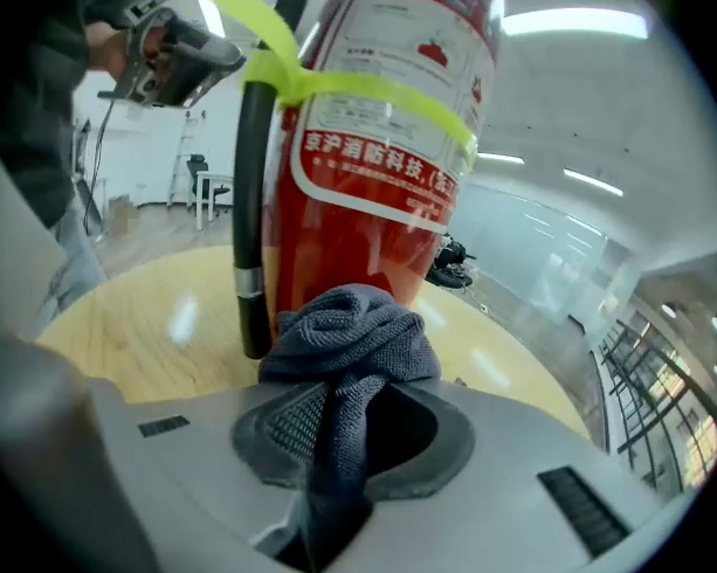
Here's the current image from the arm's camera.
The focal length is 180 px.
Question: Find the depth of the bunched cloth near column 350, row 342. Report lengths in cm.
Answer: 8.5 centimeters.

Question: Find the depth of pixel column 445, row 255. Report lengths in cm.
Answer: 139.7 centimeters.

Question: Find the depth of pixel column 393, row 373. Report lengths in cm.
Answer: 8.8 centimeters.

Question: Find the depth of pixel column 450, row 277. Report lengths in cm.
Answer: 133.8 centimeters.

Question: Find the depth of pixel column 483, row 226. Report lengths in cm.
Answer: 442.1 centimeters.

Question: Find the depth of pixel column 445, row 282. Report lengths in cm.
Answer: 132.6 centimeters.

